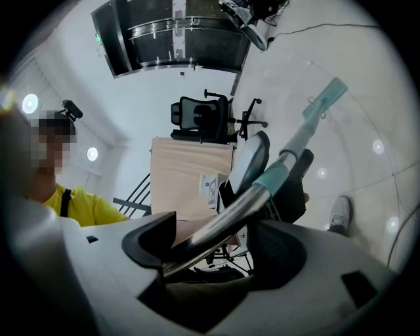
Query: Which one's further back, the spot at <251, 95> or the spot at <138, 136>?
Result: The spot at <138, 136>.
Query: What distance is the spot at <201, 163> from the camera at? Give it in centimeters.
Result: 202 centimeters.
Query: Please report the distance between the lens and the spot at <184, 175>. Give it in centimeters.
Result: 202 centimeters.
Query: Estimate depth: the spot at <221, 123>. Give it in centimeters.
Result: 99 centimeters.
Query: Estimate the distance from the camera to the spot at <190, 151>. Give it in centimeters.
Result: 199 centimeters.
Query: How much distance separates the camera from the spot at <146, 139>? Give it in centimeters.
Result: 387 centimeters.
